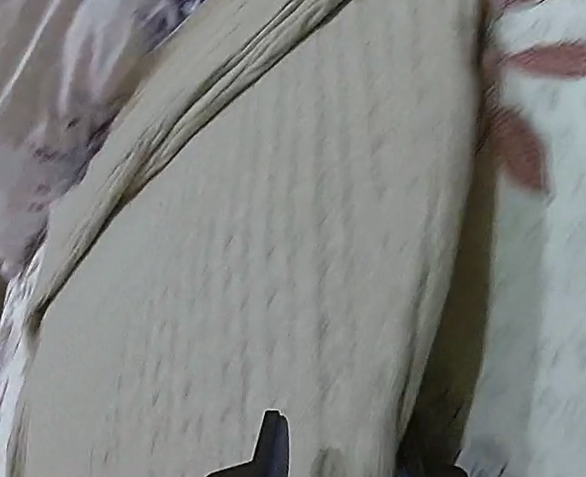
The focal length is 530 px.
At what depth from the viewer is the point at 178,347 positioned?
234mm

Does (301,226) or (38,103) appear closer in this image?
(301,226)

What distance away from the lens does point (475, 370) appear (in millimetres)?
125

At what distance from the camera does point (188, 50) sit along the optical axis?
41.8 centimetres

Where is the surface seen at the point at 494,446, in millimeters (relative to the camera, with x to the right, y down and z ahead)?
(48, 49, 111)

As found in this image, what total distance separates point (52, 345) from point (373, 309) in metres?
0.370

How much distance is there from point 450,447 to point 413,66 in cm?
13.1

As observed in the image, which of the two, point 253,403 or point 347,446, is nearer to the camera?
point 347,446

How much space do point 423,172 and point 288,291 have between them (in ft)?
0.211

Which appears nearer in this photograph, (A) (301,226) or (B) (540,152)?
(B) (540,152)

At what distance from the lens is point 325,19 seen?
0.256 m

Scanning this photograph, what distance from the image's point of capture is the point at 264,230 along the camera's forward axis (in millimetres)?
215

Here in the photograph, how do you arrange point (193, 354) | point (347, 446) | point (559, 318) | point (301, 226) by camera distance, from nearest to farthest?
point (559, 318)
point (347, 446)
point (301, 226)
point (193, 354)

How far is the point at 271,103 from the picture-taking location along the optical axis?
0.261m

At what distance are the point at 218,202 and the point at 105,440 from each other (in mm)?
145

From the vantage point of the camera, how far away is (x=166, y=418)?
21.9 cm

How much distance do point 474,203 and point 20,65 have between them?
0.514 metres

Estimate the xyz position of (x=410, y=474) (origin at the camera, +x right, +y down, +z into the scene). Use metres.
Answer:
(0.023, 0.047, 0.095)

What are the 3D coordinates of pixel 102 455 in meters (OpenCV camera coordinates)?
(-0.107, 0.116, 0.260)

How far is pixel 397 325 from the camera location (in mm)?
134

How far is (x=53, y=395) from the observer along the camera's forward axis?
373 millimetres

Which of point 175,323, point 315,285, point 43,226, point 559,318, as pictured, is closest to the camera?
point 559,318

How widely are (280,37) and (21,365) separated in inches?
18.79
